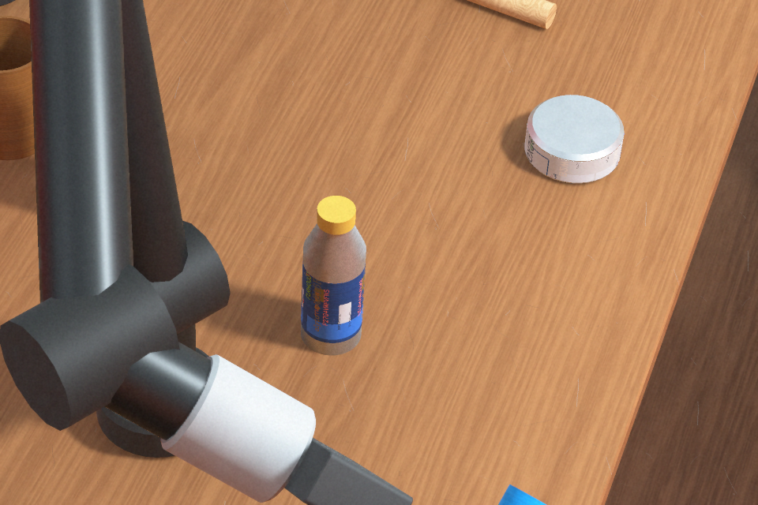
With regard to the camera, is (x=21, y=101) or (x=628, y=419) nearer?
(x=628, y=419)

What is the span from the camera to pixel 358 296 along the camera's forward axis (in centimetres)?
183.6

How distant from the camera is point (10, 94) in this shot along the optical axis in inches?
77.12

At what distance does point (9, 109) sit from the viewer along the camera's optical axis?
1970mm

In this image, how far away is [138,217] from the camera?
1647 millimetres

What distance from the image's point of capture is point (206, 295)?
170.5 centimetres

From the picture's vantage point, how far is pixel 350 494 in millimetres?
1390

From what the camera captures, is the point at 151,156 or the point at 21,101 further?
the point at 21,101

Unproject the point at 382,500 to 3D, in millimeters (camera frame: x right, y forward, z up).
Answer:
(2, 1395, -150)

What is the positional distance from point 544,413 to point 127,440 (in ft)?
1.08

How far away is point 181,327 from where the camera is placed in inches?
67.24

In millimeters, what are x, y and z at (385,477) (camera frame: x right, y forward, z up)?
(5, 1786, -174)

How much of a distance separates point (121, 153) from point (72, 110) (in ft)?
0.13

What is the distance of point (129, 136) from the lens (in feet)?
5.27

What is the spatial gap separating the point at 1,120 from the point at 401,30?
0.40 meters

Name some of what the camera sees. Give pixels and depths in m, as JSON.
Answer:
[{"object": "bottle", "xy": [333, 279], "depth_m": 1.807}]

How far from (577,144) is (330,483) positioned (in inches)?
27.32

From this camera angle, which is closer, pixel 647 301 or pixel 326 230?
pixel 326 230
